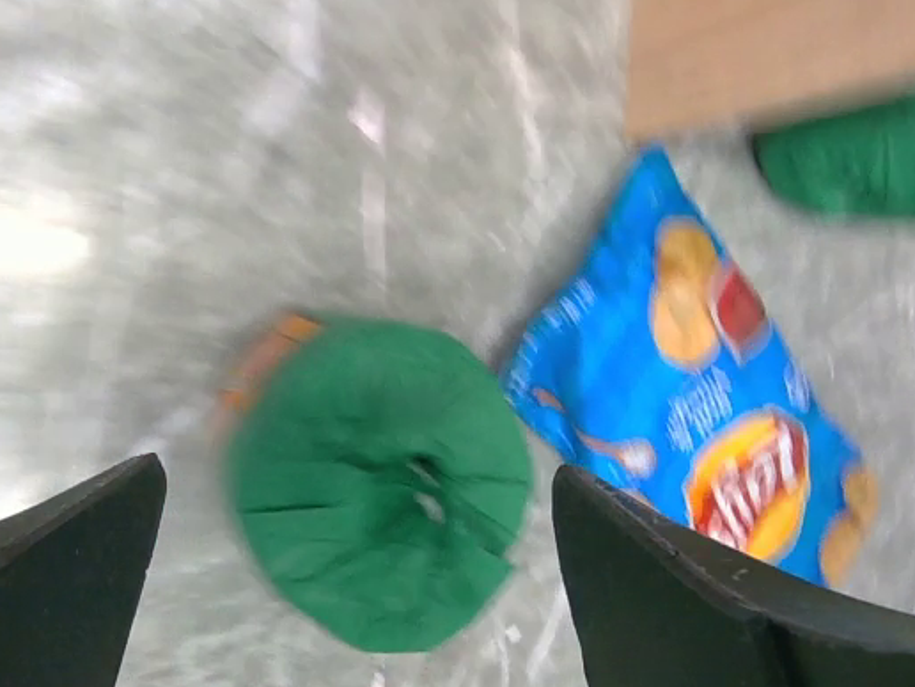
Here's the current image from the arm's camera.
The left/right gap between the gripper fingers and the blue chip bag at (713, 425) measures 8 inches right.
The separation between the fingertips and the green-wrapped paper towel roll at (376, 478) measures 3 inches.
